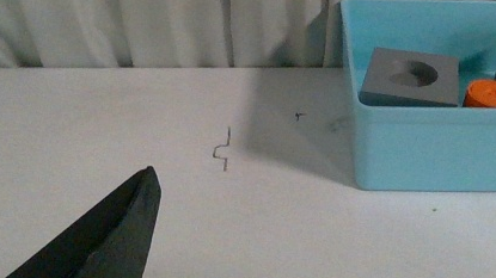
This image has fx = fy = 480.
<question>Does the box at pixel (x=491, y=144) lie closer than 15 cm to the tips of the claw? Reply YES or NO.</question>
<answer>NO</answer>
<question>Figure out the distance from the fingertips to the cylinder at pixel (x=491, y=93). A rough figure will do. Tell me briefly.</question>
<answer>About 41 cm from the cylinder at pixel (x=491, y=93).</answer>
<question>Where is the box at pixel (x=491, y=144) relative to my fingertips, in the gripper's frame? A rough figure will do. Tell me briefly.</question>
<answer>It's 16 cm right, 19 cm down and 25 cm forward.</answer>
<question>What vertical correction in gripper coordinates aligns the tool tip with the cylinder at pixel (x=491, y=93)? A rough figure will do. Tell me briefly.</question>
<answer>The gripper should go 18 cm down.</answer>
